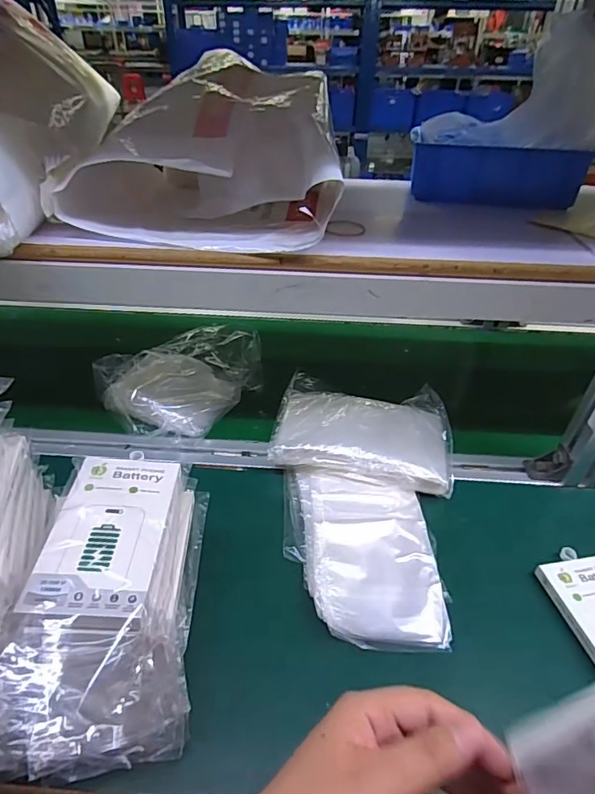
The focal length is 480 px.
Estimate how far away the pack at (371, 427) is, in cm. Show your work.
Edges: (277, 414), (451, 446)
Physical size ~ 20.6 cm
Size in the image = sqrt((451 - 277)**2 + (446 - 414)**2) = 177 px
Distance from the camera = focal length * physical size / size in the image = 480 * 20.6 / 177 = 55.9 cm
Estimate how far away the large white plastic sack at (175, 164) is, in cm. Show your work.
Edges: (45, 181), (344, 183)
Physical size ~ 30.8 cm
Size in the image = sqrt((344 - 45)**2 + (183 - 181)**2) = 299 px
Distance from the camera = focal length * physical size / size in the image = 480 * 30.8 / 299 = 49.4 cm
